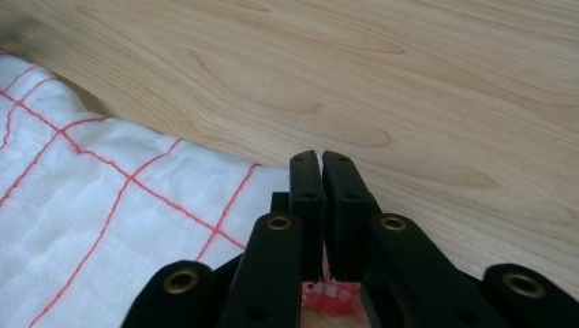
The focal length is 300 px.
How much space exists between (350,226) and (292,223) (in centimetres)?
1.6

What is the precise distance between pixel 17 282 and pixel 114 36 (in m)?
0.165

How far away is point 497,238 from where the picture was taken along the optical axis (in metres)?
0.125

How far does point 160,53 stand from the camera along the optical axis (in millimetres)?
197

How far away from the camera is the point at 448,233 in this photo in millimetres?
128

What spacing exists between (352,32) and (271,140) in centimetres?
9.4

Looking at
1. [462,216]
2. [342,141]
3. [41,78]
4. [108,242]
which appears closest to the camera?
[108,242]

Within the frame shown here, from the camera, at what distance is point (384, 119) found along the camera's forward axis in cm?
15.7

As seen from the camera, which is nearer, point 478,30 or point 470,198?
point 470,198

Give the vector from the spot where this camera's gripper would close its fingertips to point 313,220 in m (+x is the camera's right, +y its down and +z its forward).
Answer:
(-0.002, 0.007, -0.033)

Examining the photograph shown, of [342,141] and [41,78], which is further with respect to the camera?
[41,78]

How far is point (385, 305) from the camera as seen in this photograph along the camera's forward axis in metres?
0.067

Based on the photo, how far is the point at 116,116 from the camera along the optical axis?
175mm

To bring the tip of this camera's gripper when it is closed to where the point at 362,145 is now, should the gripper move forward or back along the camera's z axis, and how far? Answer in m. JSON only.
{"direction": "forward", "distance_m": 0.039}

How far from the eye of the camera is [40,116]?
16.1cm

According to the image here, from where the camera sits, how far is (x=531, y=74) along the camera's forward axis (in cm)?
16.3

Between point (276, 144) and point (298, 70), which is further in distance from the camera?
point (298, 70)

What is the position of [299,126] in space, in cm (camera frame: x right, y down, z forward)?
(0.6, -2.1, 16.0)

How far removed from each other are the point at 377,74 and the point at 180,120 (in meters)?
0.117

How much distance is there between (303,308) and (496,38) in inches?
7.45

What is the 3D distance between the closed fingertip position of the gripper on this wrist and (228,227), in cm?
3.5

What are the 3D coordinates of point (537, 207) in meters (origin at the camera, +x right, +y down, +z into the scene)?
(0.110, 0.019, 0.130)

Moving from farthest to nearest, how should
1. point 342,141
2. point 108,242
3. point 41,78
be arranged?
point 41,78
point 342,141
point 108,242

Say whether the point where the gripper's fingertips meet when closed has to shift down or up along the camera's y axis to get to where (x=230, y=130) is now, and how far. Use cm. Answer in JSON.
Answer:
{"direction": "up", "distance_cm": 2.7}

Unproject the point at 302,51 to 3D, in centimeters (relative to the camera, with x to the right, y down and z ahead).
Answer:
(0.9, -7.1, 18.6)

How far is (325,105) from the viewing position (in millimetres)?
165

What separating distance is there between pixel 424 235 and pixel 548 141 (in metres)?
0.125
